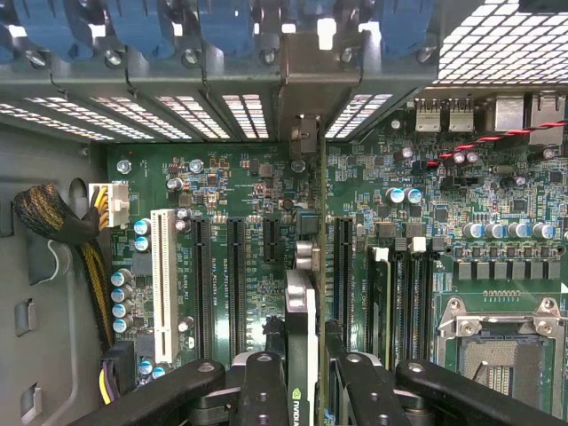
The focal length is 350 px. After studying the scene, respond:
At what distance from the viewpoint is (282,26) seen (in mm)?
90

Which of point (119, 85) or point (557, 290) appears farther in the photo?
point (557, 290)

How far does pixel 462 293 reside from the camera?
206 millimetres

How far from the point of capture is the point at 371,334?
0.678 feet

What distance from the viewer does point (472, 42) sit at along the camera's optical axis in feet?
0.382

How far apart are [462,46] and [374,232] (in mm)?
109

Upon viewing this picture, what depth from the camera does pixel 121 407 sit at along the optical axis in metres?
0.081

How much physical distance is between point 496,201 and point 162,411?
20.4cm

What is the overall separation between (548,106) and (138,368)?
0.263 metres

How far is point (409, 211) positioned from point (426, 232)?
0.053ft

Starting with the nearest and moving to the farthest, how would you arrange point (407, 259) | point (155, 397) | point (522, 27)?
point (155, 397) < point (522, 27) < point (407, 259)

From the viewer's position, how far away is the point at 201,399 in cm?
9.2

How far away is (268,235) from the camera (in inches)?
7.91

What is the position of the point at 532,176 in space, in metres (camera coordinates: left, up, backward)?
(-0.146, 0.024, -0.203)

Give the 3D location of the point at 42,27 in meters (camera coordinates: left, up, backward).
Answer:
(0.055, 0.044, -0.079)

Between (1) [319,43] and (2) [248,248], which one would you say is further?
(2) [248,248]

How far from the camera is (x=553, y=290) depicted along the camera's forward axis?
20.6cm

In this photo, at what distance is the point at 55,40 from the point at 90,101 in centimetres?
3.1

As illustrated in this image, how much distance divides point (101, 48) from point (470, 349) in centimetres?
23.3

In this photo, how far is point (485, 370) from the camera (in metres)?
0.208

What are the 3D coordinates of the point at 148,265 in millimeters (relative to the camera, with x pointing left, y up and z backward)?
(78, -28, -201)

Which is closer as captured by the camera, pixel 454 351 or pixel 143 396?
pixel 143 396

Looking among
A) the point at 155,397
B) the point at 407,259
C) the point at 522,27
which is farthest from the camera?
the point at 407,259
